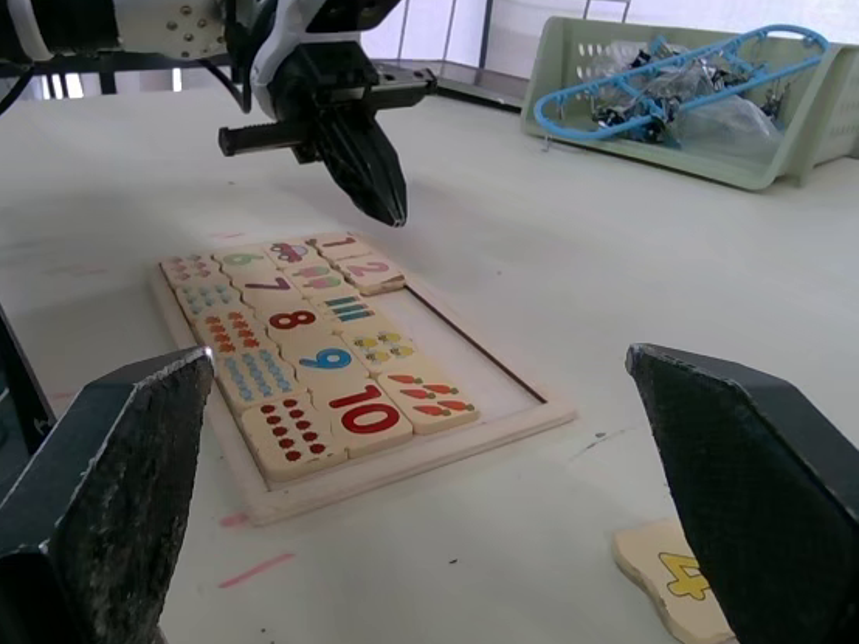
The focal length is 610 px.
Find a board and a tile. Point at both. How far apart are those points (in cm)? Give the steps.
Board: pixel (405, 391), depth ≈ 23.4 cm
Tile: pixel (292, 443), depth ≈ 20.6 cm
Gap across the image ≈ 4.3 cm
Depth gap = 23.4 − 20.6 = 2.8 cm
Total distance = √(gap across the image² + depth gap²) = √(4.3² + 2.8²) = 5.1 cm
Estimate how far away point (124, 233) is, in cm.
37.1
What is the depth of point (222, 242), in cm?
36.5
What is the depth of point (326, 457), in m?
0.201
